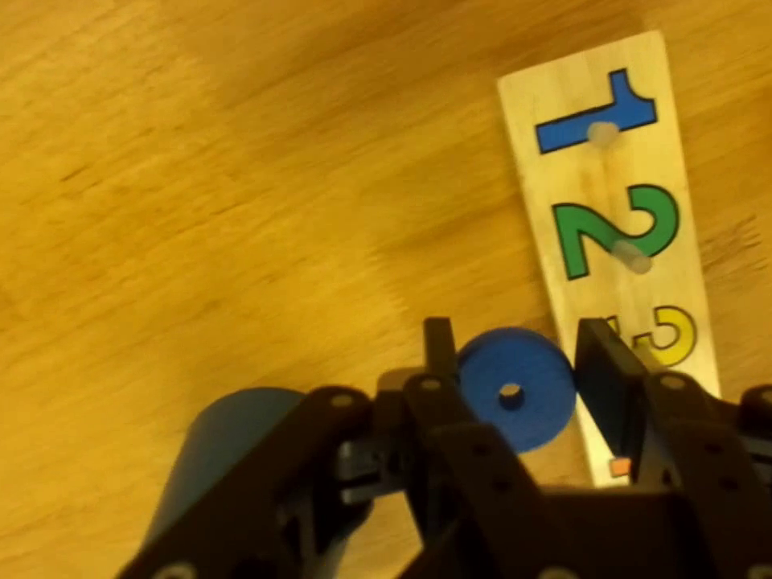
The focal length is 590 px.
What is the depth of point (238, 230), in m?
0.214
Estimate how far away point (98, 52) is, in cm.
19.5
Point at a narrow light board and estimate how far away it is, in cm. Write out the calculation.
Pixel: (606, 195)
Endpoints: (534, 239), (691, 211)
Size in pixels = √((691 - 534)² + (239 - 211)²) = 159 px
Real size ≈ 5.4 cm
Depth = focal length × real size / size in pixels = 590 × 5.4 / 159 = 20.0 cm
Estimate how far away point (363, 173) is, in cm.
20.7
